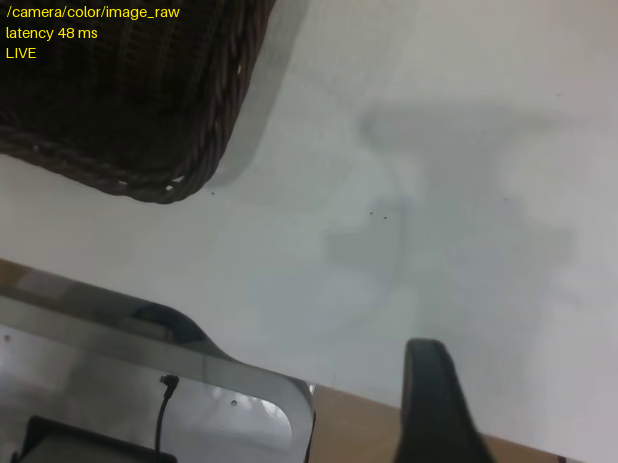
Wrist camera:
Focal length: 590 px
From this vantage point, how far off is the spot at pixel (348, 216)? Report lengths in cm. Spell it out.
thirty-eight centimetres

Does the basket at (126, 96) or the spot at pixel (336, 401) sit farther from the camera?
the spot at pixel (336, 401)

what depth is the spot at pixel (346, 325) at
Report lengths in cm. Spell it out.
forty centimetres

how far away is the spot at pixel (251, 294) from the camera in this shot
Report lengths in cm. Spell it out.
forty centimetres

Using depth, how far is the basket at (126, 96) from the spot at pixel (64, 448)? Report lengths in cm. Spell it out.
fifty-three centimetres

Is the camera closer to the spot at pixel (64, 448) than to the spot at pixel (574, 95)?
no

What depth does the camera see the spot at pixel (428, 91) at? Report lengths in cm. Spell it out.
thirty-seven centimetres

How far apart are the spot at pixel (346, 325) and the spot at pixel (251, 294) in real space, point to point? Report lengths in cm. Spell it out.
seven centimetres

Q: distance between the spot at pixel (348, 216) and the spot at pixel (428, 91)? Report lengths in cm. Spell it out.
nine centimetres

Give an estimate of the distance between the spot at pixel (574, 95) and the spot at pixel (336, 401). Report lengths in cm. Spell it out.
one hundred six centimetres

